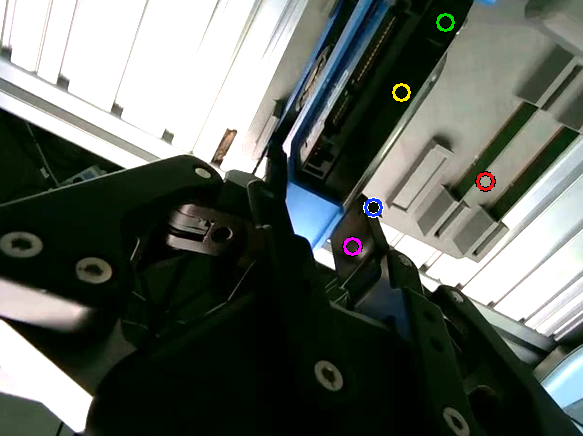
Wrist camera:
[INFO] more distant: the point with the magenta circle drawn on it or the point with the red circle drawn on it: the point with the red circle drawn on it
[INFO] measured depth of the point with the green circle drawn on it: 9.9 centimeters
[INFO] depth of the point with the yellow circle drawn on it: 11.0 centimeters
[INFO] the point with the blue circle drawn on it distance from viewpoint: 14.6 centimeters
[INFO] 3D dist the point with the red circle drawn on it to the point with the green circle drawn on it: 20.9 centimeters
